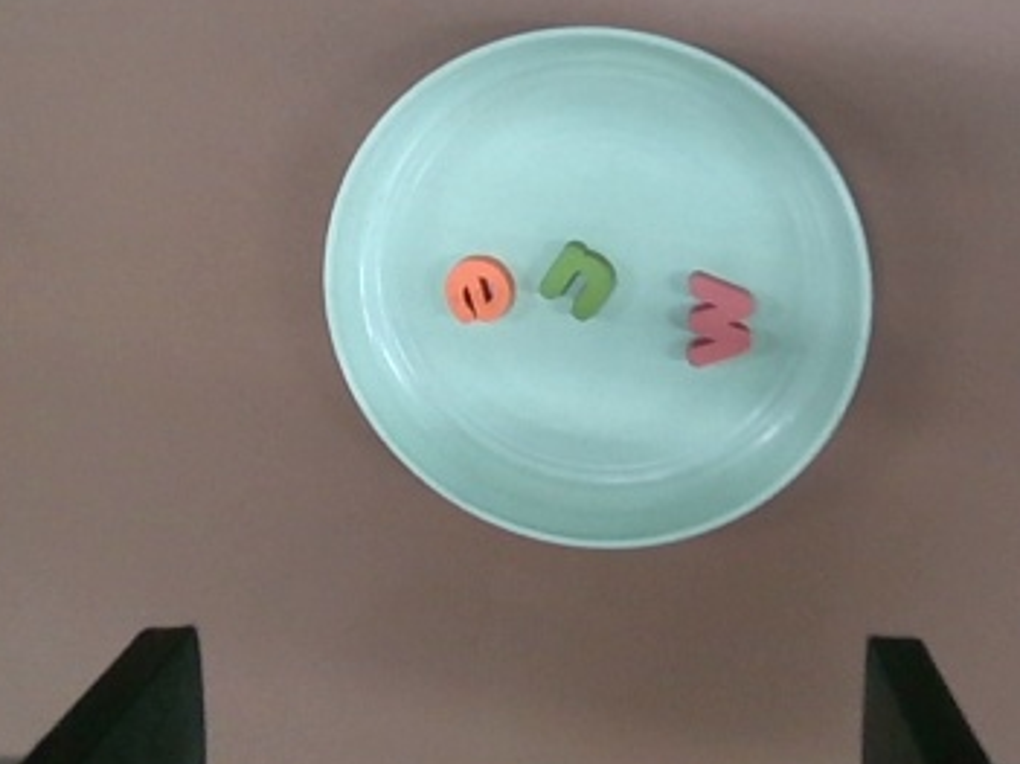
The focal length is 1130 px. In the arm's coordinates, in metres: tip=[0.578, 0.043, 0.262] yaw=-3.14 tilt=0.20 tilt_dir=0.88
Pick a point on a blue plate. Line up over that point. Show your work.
Blue plate: at (620, 143)
Going straight down, the gripper lands at: (671, 222)
Offset right in the image ≈ -0.019 m
Offset up in the image ≈ 0.029 m
Image right, in the arm's axes = (cos(yaw), sin(yaw)) = (cos(-3.14), sin(-3.14)) = (-1.000, -0.002)
Image up, in the arm's axes = (-sin(yaw), cos(yaw)) = (0.002, -1.000)
Move = offset right × image right + offset up × image up = -0.019 × (-1.000, -0.002) + 0.029 × (0.002, -1.000) = (0.019, -0.029) m
New position = tip + move = (0.578, 0.043) + (0.019, -0.029) = (0.597, 0.014) m
Distance to move = √(0.019² + (-0.029)²) = 0.035 m
Already lined up (within 0.02 m)? 0.035 ≥ 0.02, so no
